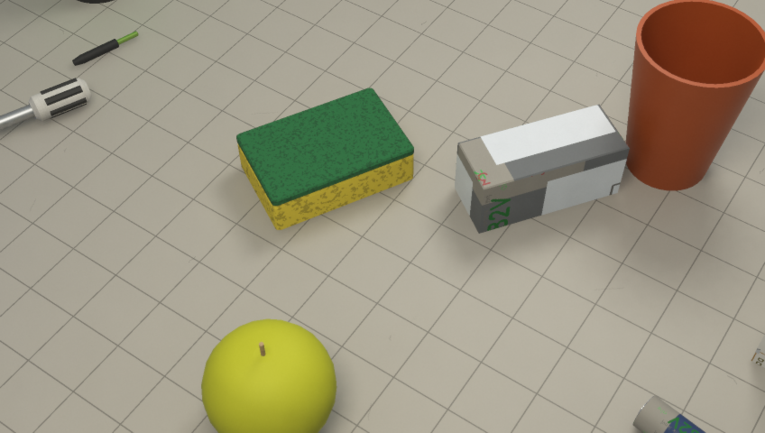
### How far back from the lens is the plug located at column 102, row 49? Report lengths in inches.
approx. 30.0 in

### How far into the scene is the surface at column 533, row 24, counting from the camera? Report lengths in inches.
approx. 30.9 in

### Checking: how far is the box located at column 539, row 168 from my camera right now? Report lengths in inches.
approx. 24.9 in

